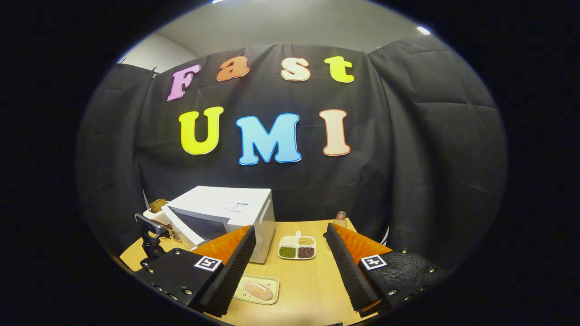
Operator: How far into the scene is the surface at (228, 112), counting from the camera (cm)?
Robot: 70.2 centimeters.
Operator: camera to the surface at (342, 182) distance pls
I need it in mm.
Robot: 754 millimeters.
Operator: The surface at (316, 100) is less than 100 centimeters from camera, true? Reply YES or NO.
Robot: YES.
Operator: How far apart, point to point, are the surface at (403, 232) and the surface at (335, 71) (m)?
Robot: 1.150 meters.
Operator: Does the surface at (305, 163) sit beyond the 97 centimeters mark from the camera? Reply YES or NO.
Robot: NO.
